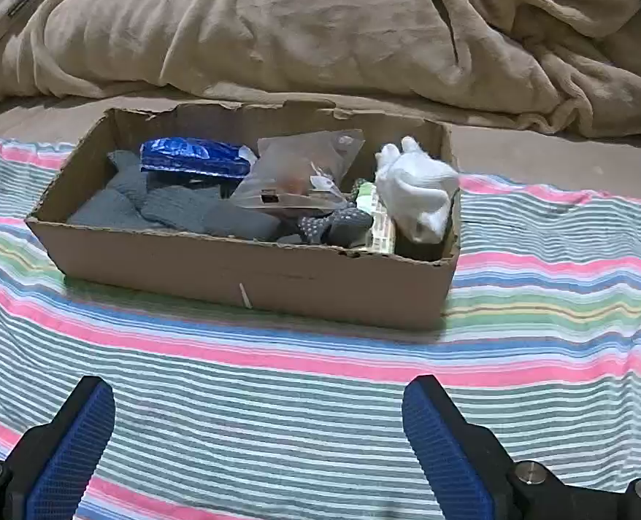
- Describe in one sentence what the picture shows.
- An open container holding grey fabric items, a shiny blue packet, a clear plastic bag and a bundled white cloth item sits on a striped cloth, with a gripper's two jaws in the foreground.
- Would you say point 443,488 or the blue packet located at 191,157 is farther from the camera? Tell me briefly.
- The blue packet located at 191,157 is deeper.
- How far off is the striped towel located at 302,437 from whoever took this picture in cm? Tell me briefly.
- Around 21.2 cm.
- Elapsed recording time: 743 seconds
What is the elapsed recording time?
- 743 seconds
- Depth estimate for the cardboard box located at 257,284, please. [cm] Tell me briefly.
- It's about 24.1 cm away.
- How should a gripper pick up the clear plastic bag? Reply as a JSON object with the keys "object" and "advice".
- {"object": "clear plastic bag", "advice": "Pinch a loose edge gently from above and lift slowly so the bag does not tear or spill."}
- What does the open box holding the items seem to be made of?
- Brown cardboard
- How far apart are the cardboard box located at 257,284 and the striped towel located at 302,437 in real space, point to point in cm? Tell me briefly.
- Looks like 8.5 cm.
